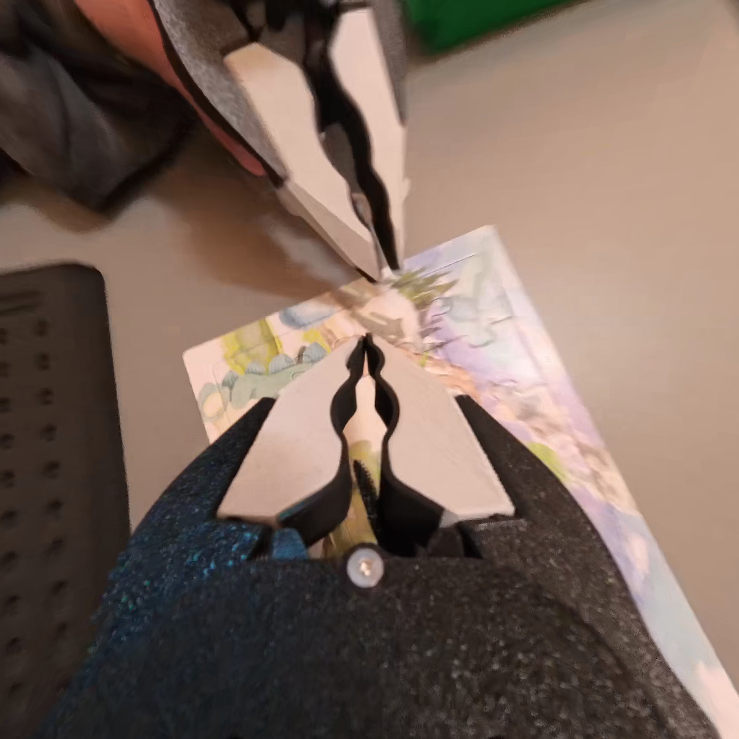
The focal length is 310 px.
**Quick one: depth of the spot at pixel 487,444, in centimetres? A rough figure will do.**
About 8 centimetres from the camera.

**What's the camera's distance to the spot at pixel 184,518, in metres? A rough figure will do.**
0.06 metres, roughly.

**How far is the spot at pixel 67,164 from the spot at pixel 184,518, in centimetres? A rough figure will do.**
Approximately 25 centimetres.

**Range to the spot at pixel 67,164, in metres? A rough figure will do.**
Somewhere near 0.19 metres.

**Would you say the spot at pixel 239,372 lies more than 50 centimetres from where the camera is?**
Nope

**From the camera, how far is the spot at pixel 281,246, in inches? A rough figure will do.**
Estimated at 8 inches.

